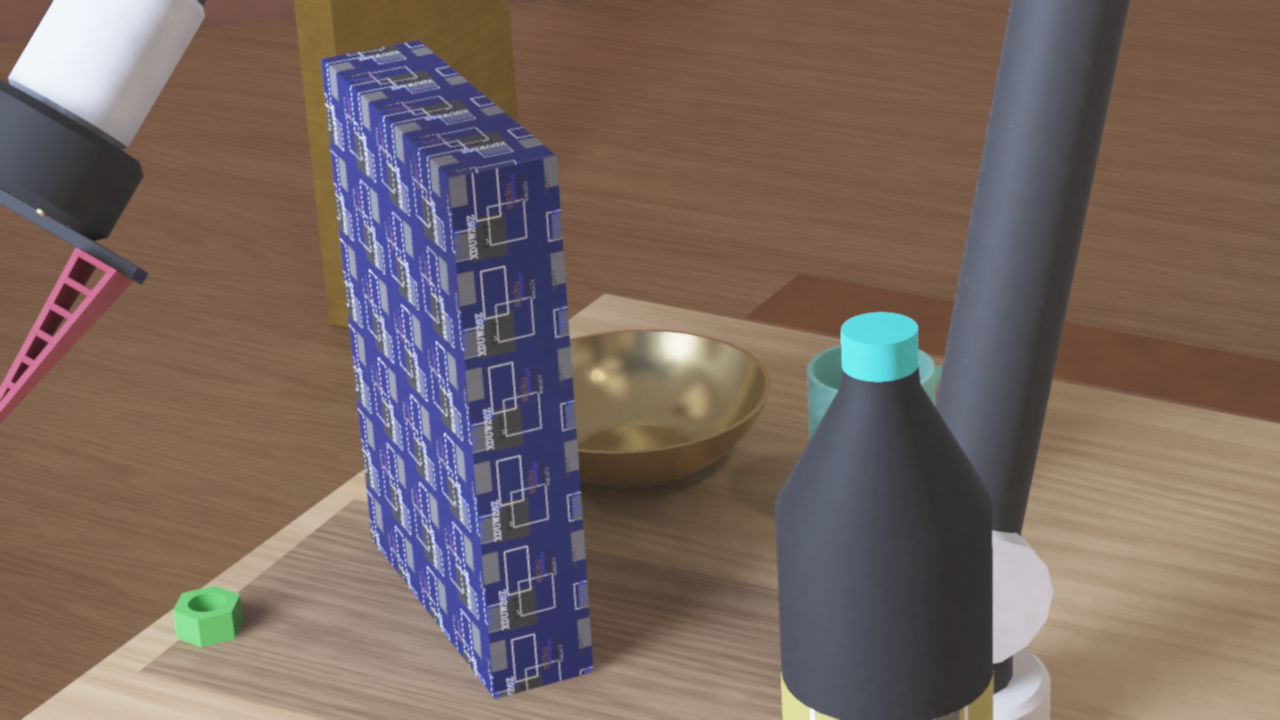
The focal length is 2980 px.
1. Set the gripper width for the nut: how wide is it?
0.04 meters
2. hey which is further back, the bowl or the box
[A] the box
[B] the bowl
[B] the bowl
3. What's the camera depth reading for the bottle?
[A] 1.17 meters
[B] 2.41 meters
[A] 1.17 meters
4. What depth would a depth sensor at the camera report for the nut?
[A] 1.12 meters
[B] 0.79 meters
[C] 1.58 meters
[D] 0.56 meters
[C] 1.58 meters
